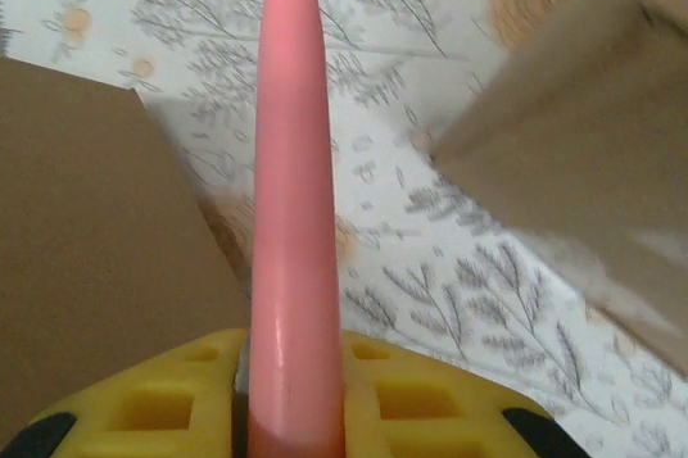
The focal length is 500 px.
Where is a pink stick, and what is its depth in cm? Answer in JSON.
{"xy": [295, 379], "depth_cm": 6.4}
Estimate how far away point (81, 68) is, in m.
0.241
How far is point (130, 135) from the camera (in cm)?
20.0
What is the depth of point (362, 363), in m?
0.076
